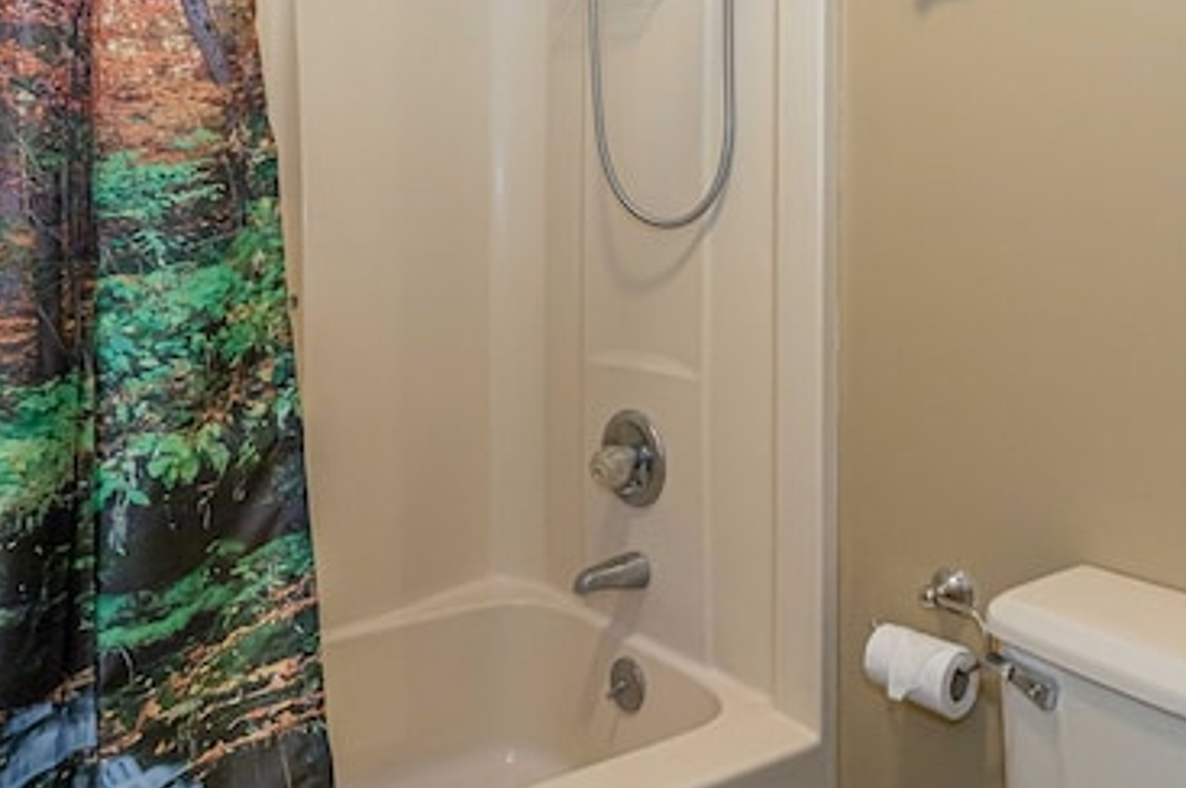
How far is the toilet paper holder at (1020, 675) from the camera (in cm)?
121.8
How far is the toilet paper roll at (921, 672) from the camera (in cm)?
115.0
